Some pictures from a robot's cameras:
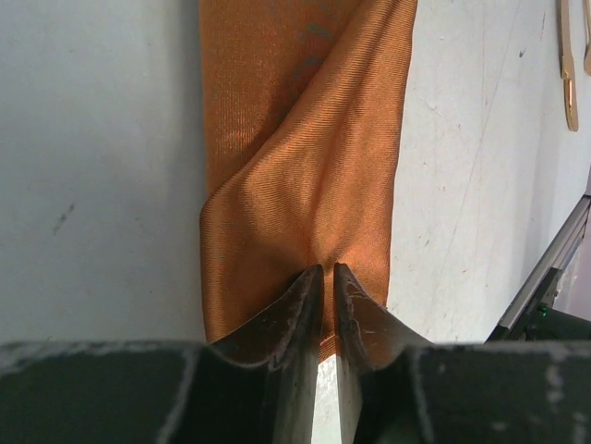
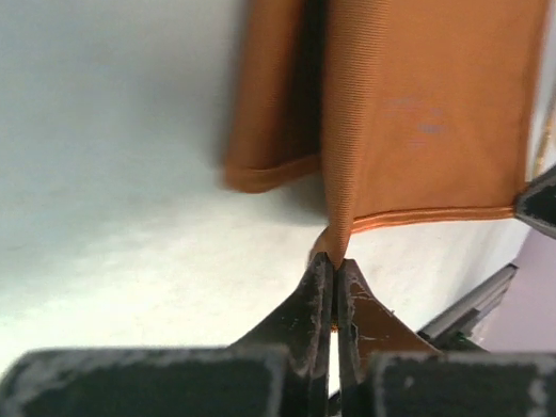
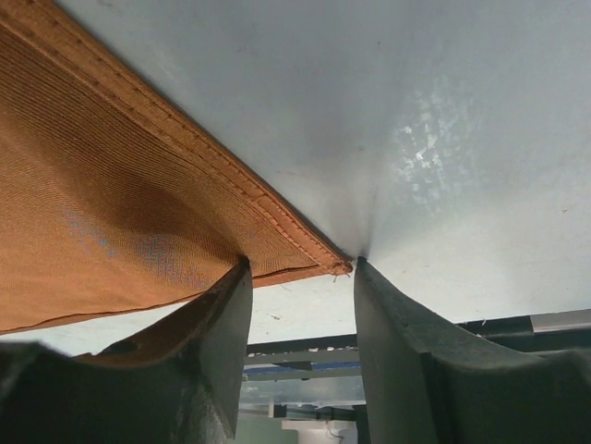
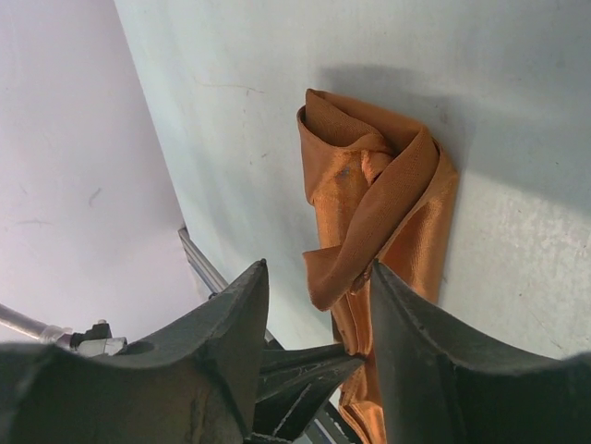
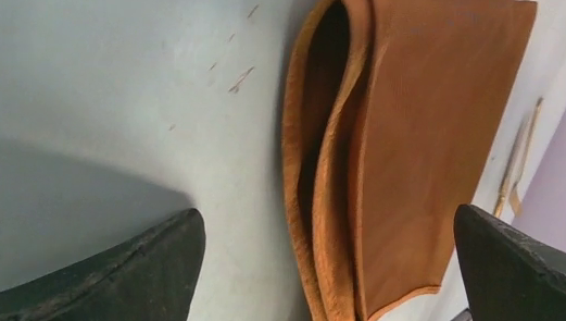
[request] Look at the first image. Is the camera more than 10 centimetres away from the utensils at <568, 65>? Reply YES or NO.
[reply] YES
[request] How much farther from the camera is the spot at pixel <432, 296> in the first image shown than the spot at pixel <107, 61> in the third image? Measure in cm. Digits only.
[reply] 18.1
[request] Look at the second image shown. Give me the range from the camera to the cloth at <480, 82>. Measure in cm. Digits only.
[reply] 23.9
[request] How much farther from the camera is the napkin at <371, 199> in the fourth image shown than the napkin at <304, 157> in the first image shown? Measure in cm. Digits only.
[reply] 3.9
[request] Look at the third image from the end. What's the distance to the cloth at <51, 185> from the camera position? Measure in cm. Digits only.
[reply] 10.1
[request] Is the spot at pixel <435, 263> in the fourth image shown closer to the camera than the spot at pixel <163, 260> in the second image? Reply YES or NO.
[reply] NO
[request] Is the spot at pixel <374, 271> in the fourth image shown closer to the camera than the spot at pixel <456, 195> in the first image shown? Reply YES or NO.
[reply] YES
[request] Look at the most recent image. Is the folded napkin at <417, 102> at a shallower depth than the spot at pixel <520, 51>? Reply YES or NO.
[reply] YES
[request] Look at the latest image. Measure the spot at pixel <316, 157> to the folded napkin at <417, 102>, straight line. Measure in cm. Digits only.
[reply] 9.6
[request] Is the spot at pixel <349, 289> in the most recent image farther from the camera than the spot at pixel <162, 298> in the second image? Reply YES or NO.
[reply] YES
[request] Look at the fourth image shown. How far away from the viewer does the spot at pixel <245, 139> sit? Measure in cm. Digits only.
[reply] 33.1
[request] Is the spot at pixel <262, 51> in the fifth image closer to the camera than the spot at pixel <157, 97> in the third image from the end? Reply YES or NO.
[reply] NO
